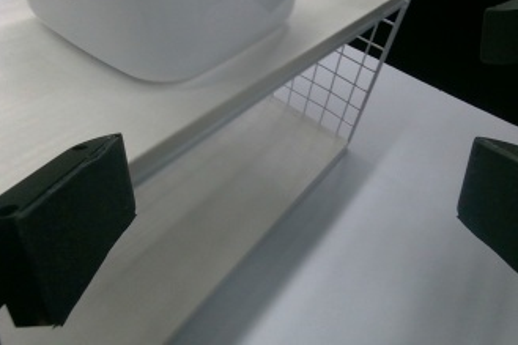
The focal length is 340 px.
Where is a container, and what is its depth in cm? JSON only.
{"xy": [162, 19], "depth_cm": 13.3}
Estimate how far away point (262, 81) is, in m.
0.169
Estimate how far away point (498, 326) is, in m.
0.304
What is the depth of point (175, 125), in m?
0.138
